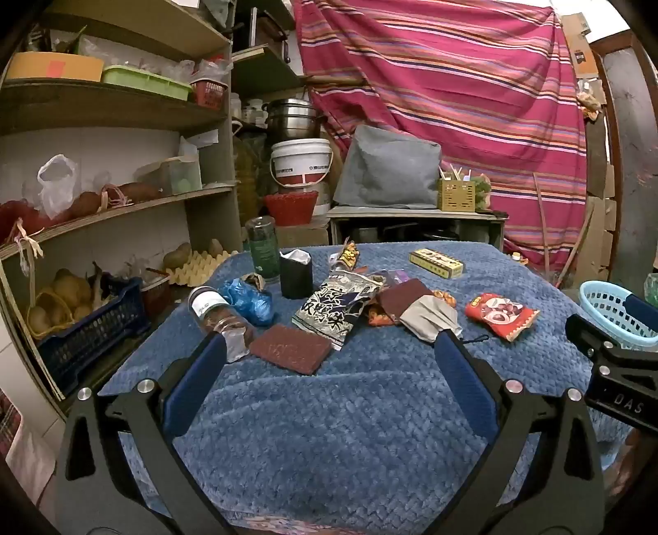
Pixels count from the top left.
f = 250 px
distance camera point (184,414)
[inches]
2.5 in from the camera.

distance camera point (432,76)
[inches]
40.0 in from the camera.

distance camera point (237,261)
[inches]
24.6 in from the camera.

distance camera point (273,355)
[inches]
10.6 in from the camera.

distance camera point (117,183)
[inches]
22.7 in from the camera.

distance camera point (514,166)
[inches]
44.6 in from the camera.

